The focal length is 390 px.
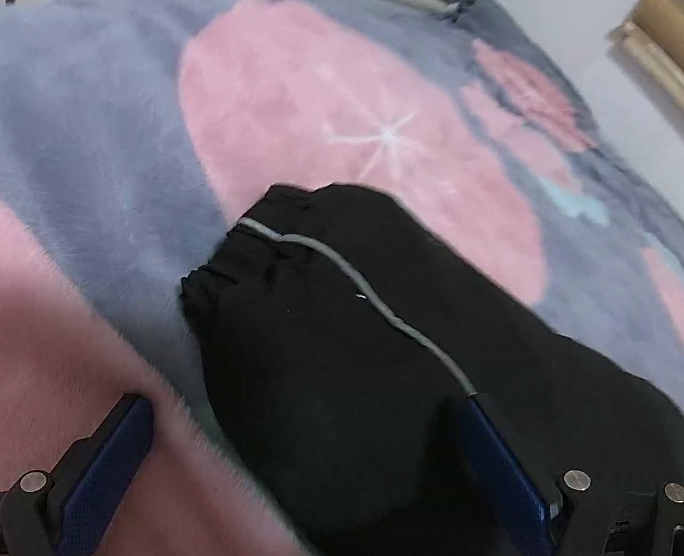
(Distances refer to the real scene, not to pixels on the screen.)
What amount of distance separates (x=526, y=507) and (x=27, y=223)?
16.2cm

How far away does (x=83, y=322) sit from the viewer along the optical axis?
9.3cm

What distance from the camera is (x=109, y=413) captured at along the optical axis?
3.18 inches

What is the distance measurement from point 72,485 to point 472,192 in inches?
9.50

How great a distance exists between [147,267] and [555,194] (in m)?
0.353

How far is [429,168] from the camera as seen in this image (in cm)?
22.0

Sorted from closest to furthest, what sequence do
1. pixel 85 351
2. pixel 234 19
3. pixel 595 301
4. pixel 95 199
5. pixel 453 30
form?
pixel 85 351 → pixel 95 199 → pixel 234 19 → pixel 595 301 → pixel 453 30

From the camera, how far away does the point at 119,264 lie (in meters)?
0.107

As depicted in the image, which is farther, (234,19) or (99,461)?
(234,19)

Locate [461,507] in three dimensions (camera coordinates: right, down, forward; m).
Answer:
(0.035, 0.064, 0.094)

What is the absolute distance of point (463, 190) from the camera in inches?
8.92

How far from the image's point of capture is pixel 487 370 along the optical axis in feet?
0.409

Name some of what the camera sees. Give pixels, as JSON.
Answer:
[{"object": "bed", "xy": [62, 118]}]

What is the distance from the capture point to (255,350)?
105 millimetres

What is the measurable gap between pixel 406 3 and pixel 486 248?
1.553 feet

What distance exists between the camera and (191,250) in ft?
0.395

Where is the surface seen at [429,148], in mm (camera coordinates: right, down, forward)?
(56, -81, 234)

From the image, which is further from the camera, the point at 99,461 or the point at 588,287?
the point at 588,287
